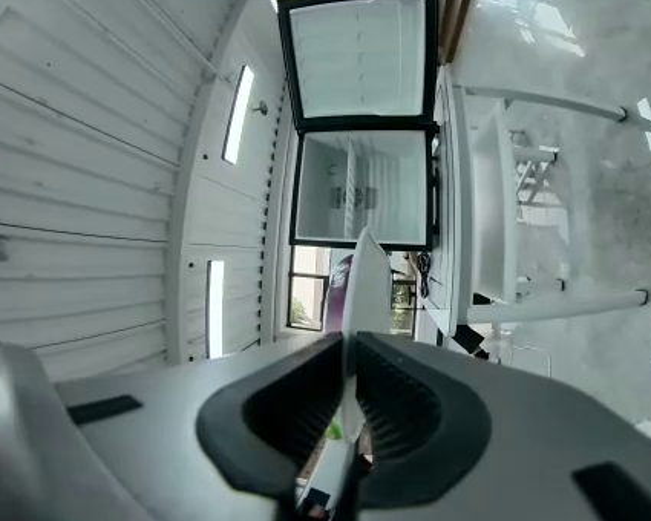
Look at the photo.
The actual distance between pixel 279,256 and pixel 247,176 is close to 4.6 feet.
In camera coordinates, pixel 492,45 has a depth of 3.9 feet.
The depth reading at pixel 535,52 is 2.4 feet.
